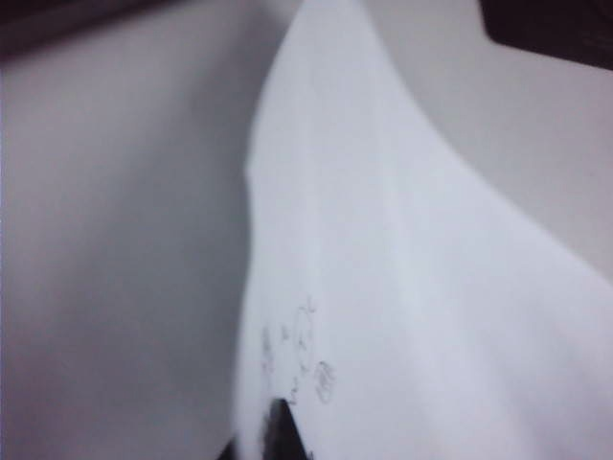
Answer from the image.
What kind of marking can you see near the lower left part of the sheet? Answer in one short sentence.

There are some small, dark handwritten-looking scribbles on it.

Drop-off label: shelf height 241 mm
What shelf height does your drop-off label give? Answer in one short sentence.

The label gives a shelf height of 241 mm.

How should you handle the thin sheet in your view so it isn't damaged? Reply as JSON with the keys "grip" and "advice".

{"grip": "gentle pinch at an edge", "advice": "move slowly and avoid creasing or tearing it"}

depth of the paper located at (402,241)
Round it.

Around 9 inches.

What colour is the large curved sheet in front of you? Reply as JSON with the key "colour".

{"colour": "white"}

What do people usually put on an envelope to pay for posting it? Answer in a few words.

A postage stamp

